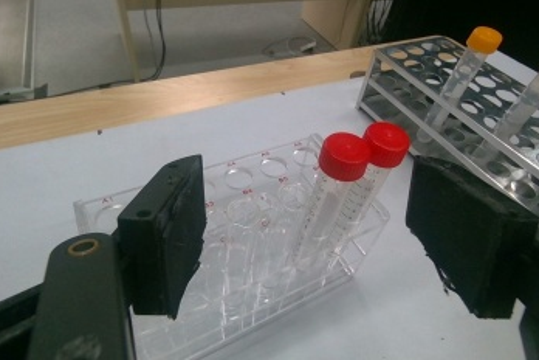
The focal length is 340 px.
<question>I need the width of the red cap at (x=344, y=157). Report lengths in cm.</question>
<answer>2.0 centimeters</answer>
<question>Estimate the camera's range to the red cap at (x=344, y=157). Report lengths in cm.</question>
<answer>13.9 centimeters</answer>
